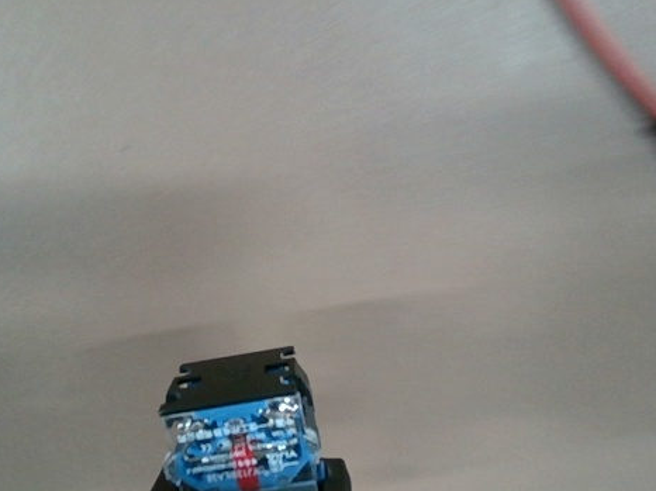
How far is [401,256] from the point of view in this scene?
0.204 meters

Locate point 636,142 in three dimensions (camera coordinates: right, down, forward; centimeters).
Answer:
(11.0, -3.6, 20.5)

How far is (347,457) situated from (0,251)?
15.6cm

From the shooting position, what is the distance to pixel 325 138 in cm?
19.1

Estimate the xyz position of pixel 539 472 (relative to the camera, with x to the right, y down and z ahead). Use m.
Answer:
(0.091, 0.098, 0.235)

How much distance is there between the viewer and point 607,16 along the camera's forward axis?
0.193 metres

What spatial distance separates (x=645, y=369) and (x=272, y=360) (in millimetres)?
169

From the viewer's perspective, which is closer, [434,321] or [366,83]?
[366,83]

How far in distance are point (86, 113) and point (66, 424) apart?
11.9 cm

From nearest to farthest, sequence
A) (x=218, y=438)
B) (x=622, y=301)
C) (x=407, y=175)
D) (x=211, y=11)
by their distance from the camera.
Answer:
(x=218, y=438)
(x=211, y=11)
(x=407, y=175)
(x=622, y=301)

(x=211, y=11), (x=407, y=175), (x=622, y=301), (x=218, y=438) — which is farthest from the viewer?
(x=622, y=301)

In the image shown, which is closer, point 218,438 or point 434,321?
point 218,438

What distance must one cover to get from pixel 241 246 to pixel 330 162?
43mm

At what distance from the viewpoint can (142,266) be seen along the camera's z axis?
0.193 m

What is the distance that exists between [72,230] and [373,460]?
150 mm

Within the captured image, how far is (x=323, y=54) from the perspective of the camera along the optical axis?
184 mm

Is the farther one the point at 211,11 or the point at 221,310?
the point at 221,310

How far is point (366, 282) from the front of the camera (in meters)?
0.205

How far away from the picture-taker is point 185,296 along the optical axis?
197 mm

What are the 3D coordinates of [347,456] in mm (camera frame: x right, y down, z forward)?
(8, 88, 222)

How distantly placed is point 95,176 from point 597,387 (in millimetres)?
212

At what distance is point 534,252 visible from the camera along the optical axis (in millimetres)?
210

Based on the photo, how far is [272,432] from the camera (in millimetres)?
124
